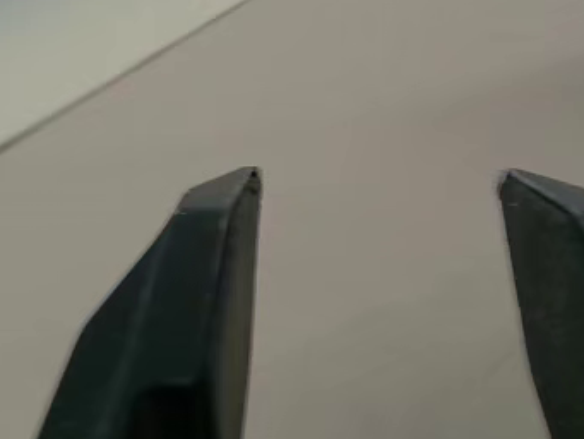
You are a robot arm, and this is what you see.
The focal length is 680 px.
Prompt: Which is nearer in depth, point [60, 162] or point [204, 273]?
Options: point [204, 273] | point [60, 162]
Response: point [204, 273]

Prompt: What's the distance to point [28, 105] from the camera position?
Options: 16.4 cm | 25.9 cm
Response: 25.9 cm

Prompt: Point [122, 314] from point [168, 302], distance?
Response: 0.5 cm

